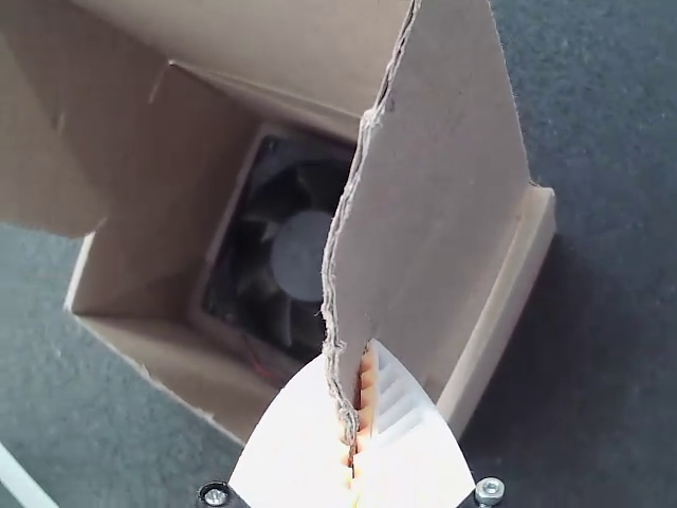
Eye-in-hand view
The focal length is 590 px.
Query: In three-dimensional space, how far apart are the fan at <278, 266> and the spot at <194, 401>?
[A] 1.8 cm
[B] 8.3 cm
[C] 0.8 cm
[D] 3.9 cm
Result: B
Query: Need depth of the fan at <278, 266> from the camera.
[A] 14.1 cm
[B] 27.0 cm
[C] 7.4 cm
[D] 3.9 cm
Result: B
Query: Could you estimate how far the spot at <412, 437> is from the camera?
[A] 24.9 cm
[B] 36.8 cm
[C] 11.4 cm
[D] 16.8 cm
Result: C
